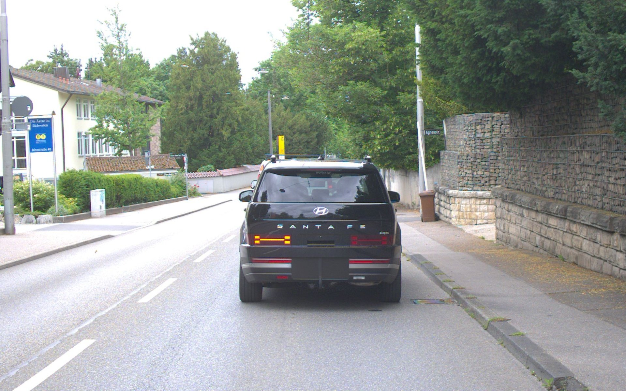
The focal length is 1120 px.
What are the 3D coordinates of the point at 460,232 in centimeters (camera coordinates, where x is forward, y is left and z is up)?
(2747, -369, -99)

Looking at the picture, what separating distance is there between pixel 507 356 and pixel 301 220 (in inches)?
131

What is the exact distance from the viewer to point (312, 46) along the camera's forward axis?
44.3 meters

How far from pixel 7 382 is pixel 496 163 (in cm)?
2204

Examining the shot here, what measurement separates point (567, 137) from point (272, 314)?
761cm

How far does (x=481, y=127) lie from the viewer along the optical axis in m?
29.5

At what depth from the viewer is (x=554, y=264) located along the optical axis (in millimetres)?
16785

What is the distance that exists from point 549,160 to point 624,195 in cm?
463

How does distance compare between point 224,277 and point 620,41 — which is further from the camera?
point 224,277

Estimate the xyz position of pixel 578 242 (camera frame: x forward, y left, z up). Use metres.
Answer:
(16.31, -3.91, -0.74)

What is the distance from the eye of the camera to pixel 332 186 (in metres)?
12.1

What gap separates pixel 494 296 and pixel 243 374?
5345 millimetres

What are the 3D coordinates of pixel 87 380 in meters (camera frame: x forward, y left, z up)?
(8.31, 1.66, -1.40)

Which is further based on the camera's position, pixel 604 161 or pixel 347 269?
pixel 604 161

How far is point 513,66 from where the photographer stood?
570 inches

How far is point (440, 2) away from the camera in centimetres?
1691

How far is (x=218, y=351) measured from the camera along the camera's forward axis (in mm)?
9595

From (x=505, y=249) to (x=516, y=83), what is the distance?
5778mm

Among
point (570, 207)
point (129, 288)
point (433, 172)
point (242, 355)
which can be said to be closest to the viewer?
point (242, 355)

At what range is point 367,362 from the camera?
9.10 m

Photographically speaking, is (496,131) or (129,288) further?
(496,131)

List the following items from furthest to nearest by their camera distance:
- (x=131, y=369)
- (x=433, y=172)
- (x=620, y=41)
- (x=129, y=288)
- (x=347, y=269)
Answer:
(x=433, y=172)
(x=129, y=288)
(x=347, y=269)
(x=620, y=41)
(x=131, y=369)

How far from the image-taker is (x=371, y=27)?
43067 millimetres
